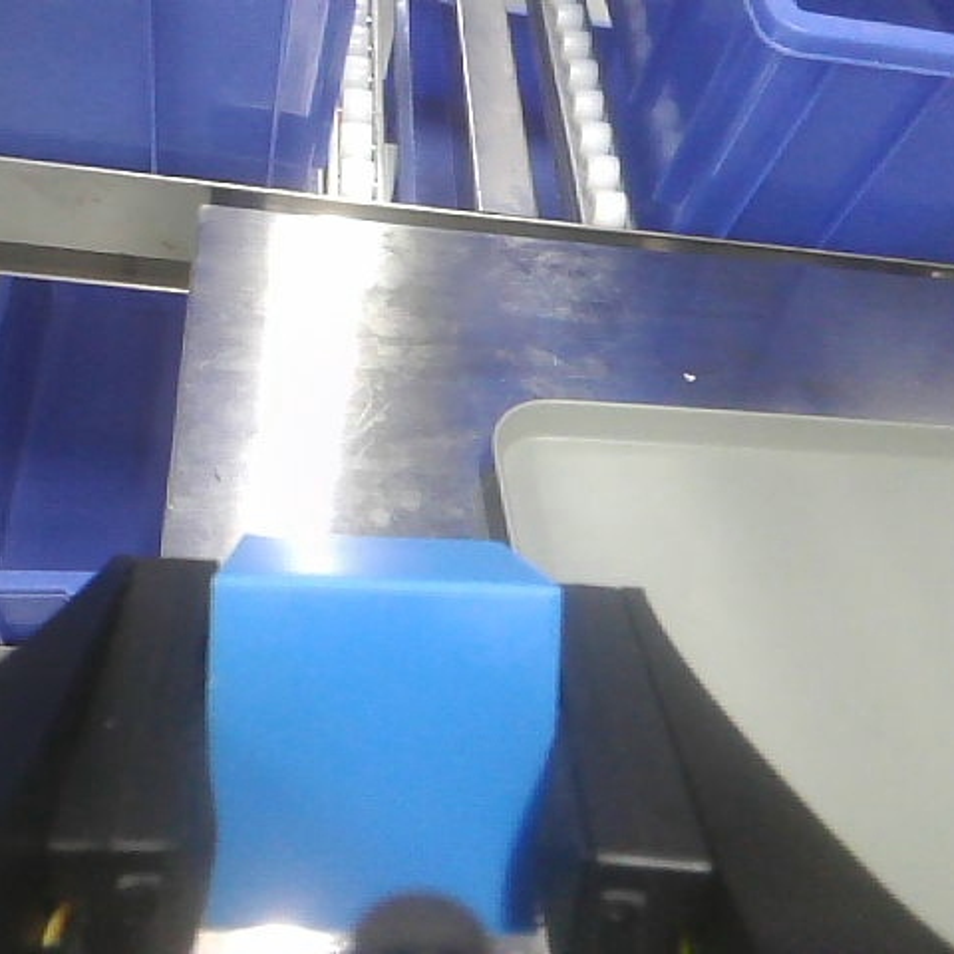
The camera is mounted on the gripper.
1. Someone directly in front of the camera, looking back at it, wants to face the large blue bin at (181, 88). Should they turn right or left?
right
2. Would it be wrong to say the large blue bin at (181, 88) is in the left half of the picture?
no
